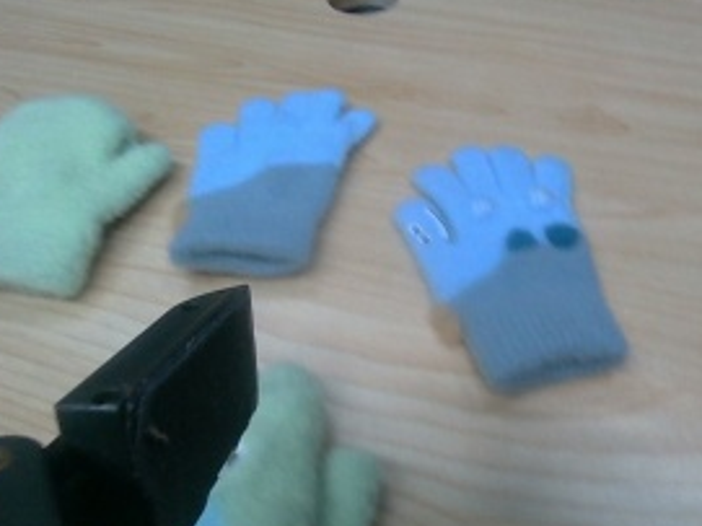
(1) Ignore everything else; how wide is the blue glove near (490, 226)? Reply in plain English.
Solution: It measures about 68 millimetres.
(2) Tell me the distance from the viewpoint to the green mitten near (71, 169). Reply in plain English.
Solution: Approximately 249 millimetres.
